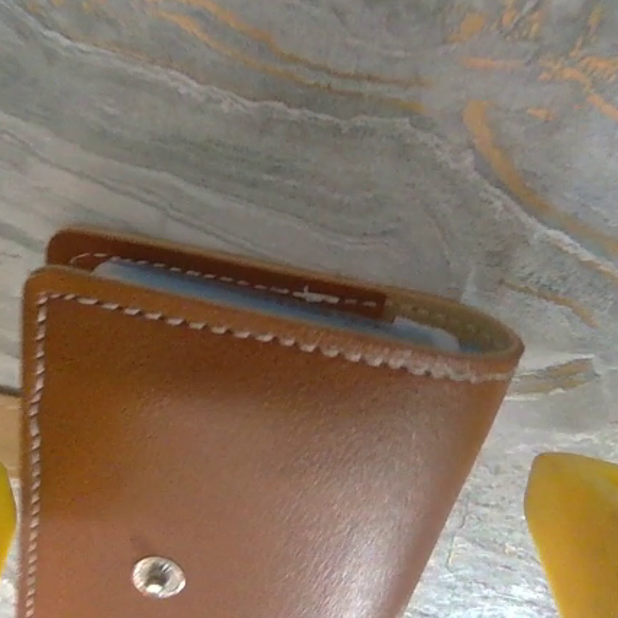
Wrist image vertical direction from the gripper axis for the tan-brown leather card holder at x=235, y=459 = Up
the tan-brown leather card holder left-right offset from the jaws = Left 0.5 cm
